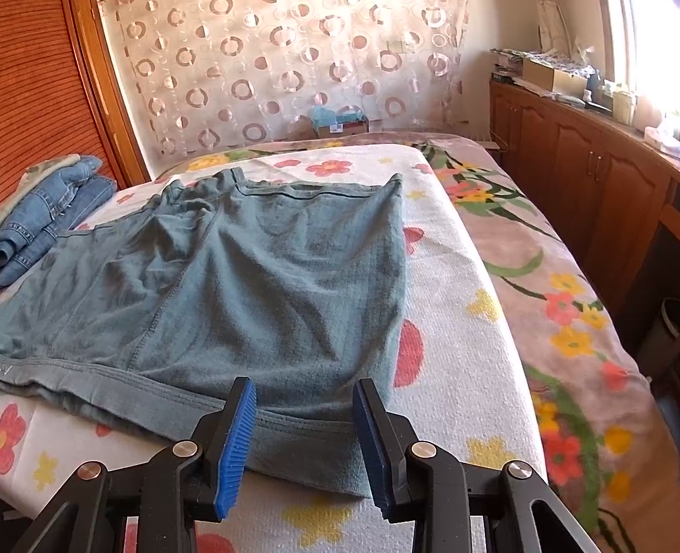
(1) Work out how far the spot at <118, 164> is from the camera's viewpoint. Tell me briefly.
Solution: The spot at <118, 164> sits 1.20 metres from the camera.
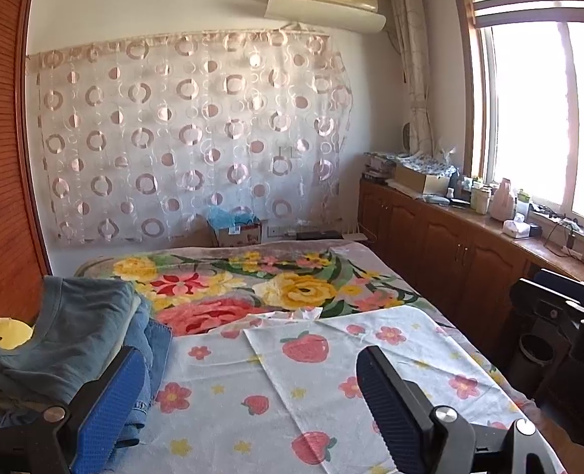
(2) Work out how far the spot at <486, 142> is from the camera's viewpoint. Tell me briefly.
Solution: The spot at <486, 142> sits 1.74 metres from the camera.
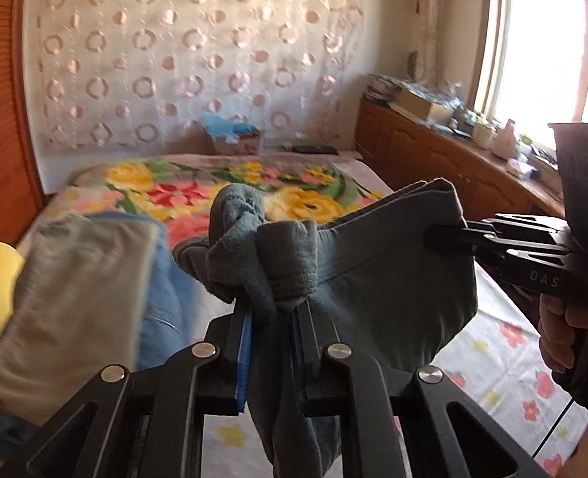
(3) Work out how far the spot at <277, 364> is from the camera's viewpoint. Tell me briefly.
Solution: The spot at <277, 364> sits 0.11 metres from the camera.
